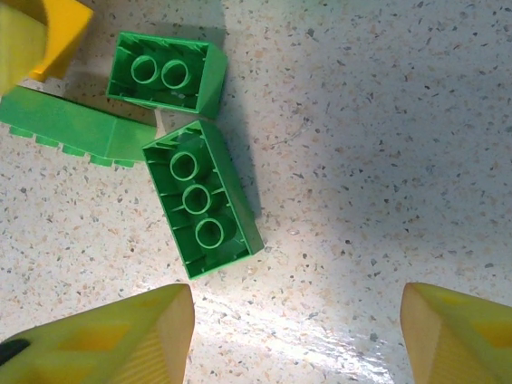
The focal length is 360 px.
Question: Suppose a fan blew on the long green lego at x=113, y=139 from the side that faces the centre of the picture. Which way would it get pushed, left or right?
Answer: left

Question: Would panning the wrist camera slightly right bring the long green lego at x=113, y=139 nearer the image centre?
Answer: no

